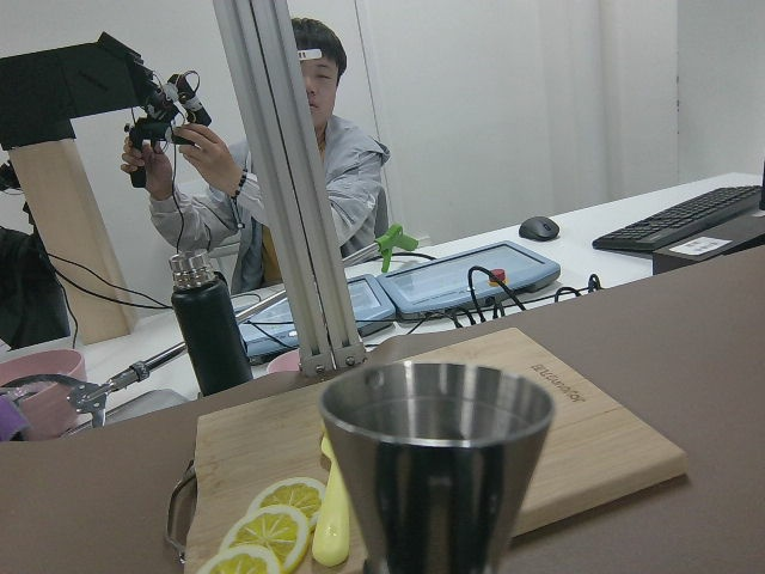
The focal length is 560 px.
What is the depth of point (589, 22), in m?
2.254
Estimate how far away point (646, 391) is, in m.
0.465
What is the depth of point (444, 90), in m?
2.426
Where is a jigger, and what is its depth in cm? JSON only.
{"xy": [436, 441], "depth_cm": 12.8}
